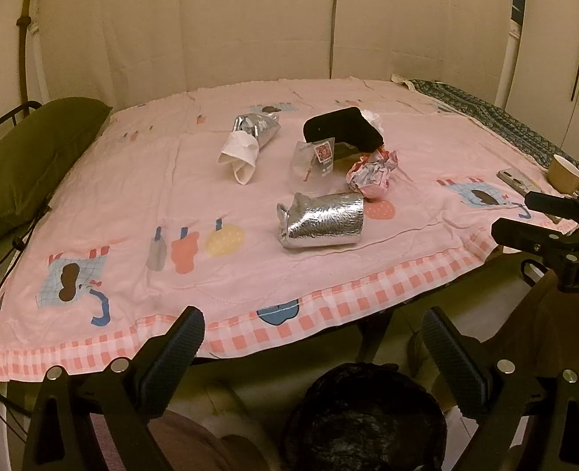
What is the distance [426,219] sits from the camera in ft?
0.999

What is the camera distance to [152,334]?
18.5cm

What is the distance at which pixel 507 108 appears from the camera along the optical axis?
1.220 m

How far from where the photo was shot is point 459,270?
0.245 metres

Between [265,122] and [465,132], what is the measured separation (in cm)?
53.8

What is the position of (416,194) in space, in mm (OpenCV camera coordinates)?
(178, -58, 345)

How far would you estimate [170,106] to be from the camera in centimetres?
74.9

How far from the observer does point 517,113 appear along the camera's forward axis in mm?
1162

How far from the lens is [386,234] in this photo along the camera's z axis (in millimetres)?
289

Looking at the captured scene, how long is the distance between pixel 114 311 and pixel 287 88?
2.786 feet

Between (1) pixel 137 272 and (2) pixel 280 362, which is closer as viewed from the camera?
(1) pixel 137 272

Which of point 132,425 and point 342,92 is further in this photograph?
point 342,92

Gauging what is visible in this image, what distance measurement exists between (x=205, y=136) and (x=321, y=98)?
0.390m

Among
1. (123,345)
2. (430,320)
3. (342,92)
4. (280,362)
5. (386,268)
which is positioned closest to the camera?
(430,320)

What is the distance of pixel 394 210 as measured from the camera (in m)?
0.321

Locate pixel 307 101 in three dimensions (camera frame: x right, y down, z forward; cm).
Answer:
(4.5, -37.3, 69.0)

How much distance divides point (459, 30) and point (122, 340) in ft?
5.422
